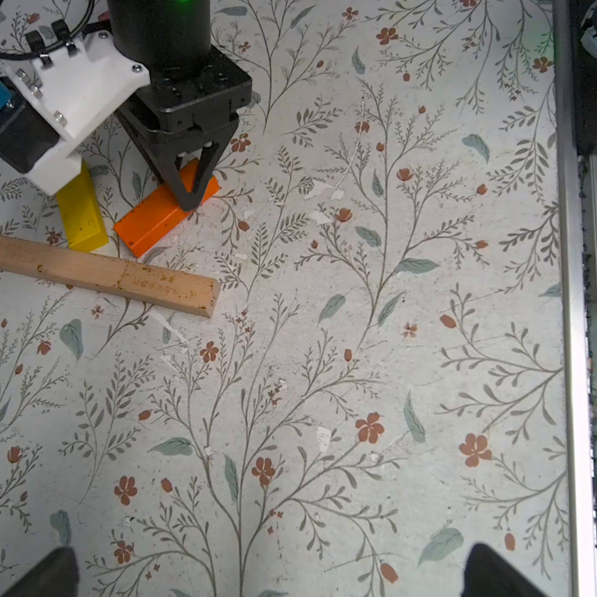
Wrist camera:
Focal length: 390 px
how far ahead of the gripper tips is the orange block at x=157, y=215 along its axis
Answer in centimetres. 25.9 cm
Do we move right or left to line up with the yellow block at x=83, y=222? Left
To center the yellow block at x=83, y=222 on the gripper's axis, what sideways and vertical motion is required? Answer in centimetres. 15.2 cm left, then 2.5 cm up
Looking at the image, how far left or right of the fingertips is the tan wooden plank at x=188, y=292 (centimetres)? 5.8 cm left
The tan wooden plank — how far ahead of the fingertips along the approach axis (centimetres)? 21.0 cm
